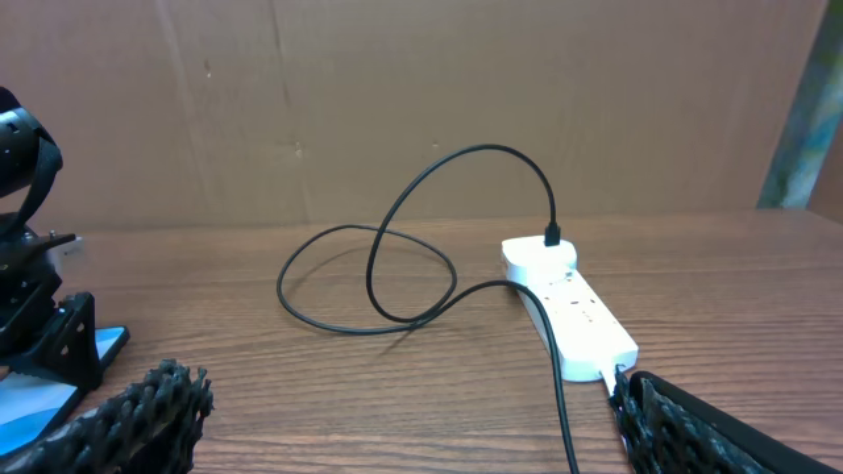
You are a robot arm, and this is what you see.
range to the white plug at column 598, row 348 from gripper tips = 28 centimeters
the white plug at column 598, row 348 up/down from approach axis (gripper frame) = 14 centimeters down
